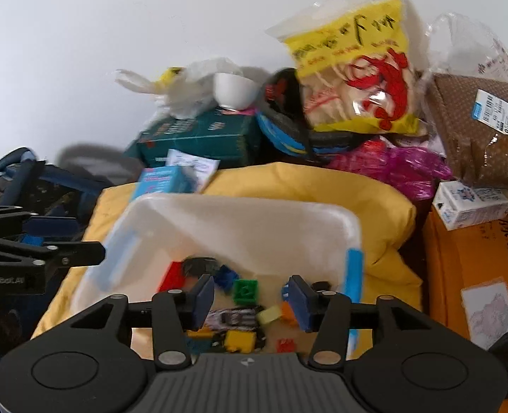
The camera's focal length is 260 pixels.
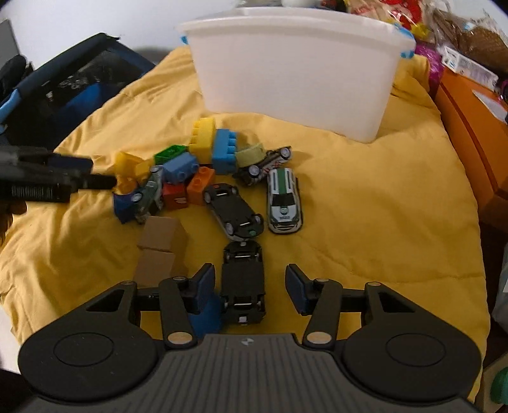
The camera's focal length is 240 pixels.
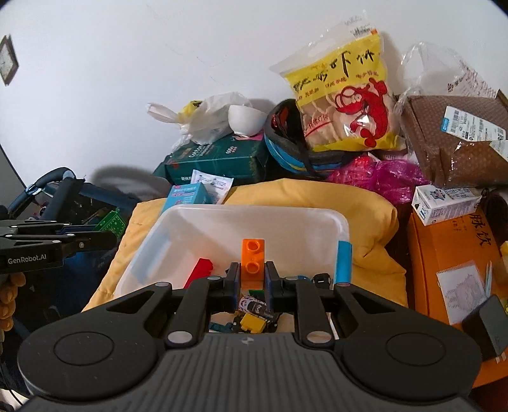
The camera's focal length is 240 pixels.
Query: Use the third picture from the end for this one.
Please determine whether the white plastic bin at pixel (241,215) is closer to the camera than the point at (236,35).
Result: Yes.
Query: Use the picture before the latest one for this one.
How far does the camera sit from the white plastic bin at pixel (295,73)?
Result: About 22cm.
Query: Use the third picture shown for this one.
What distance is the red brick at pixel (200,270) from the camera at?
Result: About 41cm.
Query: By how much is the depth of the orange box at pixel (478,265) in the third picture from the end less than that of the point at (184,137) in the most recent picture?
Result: 36cm.
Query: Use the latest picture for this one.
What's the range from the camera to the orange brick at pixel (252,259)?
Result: About 14cm.
